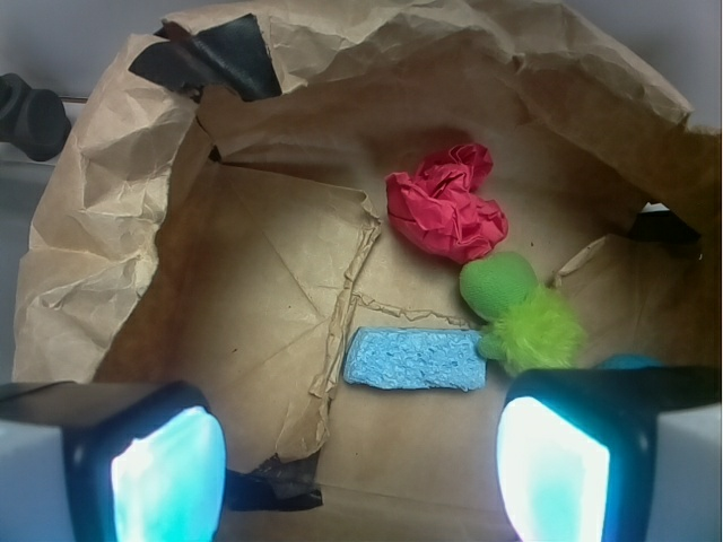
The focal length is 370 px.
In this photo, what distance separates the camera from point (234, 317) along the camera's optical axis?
191 millimetres

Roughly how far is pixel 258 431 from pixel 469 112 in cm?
18.7

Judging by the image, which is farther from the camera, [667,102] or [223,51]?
[667,102]

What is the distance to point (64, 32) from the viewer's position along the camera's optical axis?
0.19 metres

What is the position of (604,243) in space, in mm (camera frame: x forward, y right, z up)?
(188, 137, 17)

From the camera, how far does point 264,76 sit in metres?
0.10

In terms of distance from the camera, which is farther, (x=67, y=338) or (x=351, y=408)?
(x=351, y=408)

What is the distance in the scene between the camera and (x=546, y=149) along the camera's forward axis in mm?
184

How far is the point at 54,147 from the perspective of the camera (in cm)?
22.6

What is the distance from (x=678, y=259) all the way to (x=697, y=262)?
0.046ft

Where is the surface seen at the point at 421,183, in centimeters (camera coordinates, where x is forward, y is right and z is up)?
(16.5, 3.5, 4.1)

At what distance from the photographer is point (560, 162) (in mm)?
187

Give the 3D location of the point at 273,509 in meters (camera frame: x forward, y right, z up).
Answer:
(0.174, -0.034, -0.112)

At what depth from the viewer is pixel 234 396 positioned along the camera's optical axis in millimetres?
184

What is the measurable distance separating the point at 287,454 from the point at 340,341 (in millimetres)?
61

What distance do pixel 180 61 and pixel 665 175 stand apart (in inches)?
6.97

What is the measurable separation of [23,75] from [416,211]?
262mm

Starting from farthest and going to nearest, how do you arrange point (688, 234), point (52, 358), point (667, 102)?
point (688, 234) → point (667, 102) → point (52, 358)

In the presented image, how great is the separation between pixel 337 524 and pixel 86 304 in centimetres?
15.5

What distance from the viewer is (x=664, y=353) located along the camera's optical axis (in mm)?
176

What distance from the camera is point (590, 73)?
124 millimetres

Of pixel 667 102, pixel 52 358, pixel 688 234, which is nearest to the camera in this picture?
pixel 52 358

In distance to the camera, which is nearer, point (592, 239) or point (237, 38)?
point (237, 38)
